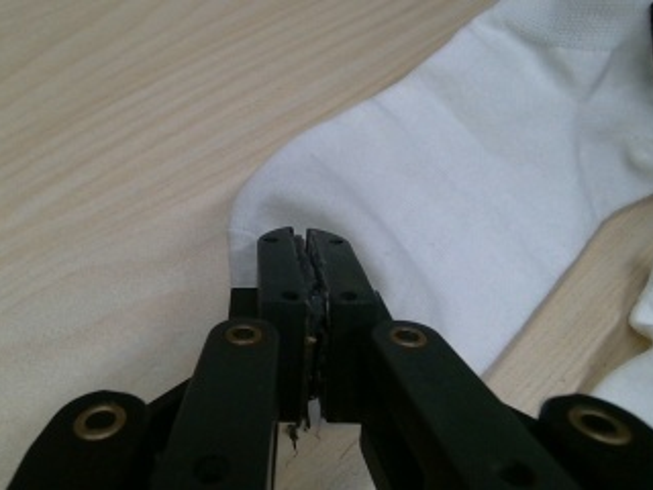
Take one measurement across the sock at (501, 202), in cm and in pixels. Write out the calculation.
Actual size ~ 8.3 cm
Endpoints: (386, 90), (567, 267)
Size in the image = sqrt((567 - 386)**2 + (267 - 90)**2) = 253 px
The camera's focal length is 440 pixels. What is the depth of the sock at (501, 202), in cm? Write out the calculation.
Depth = focal length * actual size / size in the image = 440 * 8.3 / 253 = 14.4 cm
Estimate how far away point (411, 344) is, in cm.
6.9
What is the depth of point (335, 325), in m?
0.076
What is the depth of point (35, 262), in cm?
13.4
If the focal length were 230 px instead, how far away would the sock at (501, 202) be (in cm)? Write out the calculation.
Depth = focal length * actual size / size in the image = 230 * 8.3 / 253 = 7.5 cm
